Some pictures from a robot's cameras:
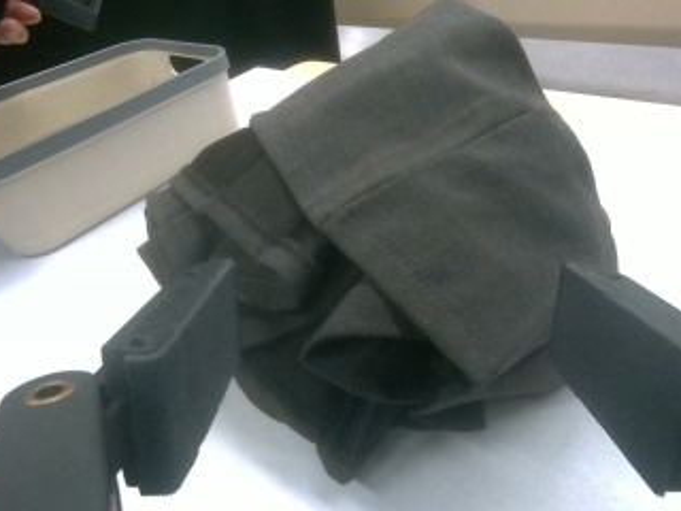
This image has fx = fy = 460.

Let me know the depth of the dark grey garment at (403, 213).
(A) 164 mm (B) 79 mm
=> (A) 164 mm
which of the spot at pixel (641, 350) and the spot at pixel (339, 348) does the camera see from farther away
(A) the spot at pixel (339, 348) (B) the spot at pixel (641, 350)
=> (A) the spot at pixel (339, 348)
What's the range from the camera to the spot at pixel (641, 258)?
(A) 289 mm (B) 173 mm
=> (A) 289 mm
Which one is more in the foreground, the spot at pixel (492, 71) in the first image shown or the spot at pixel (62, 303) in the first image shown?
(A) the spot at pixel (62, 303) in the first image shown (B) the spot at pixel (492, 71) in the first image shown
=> (B) the spot at pixel (492, 71) in the first image shown
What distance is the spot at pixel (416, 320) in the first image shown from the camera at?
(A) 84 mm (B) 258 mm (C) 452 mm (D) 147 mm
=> (D) 147 mm
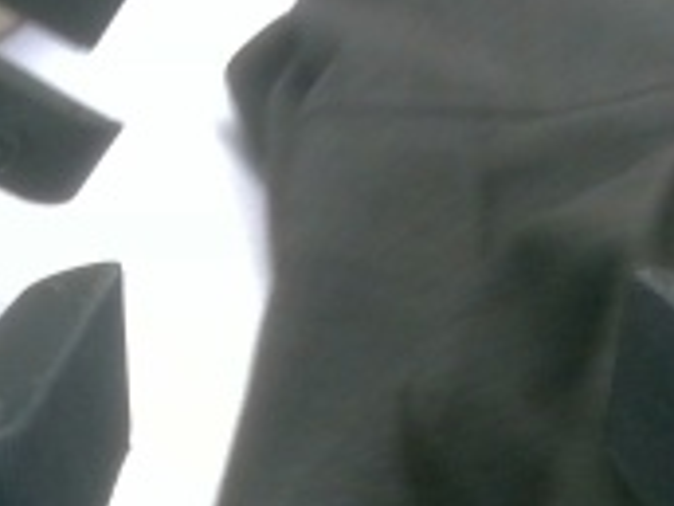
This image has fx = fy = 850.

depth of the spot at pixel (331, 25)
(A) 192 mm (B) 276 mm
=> (B) 276 mm
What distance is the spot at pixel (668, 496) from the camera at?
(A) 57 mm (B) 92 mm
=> (B) 92 mm
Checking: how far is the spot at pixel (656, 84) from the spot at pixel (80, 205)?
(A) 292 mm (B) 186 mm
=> (B) 186 mm
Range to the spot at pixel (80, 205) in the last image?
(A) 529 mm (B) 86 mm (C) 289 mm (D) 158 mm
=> (C) 289 mm
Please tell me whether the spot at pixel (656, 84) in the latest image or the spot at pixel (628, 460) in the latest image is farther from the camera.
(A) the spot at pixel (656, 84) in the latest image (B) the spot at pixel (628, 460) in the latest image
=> (A) the spot at pixel (656, 84) in the latest image
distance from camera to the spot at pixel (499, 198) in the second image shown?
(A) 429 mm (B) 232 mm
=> (B) 232 mm
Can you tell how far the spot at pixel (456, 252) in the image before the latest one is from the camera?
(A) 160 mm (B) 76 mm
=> (A) 160 mm
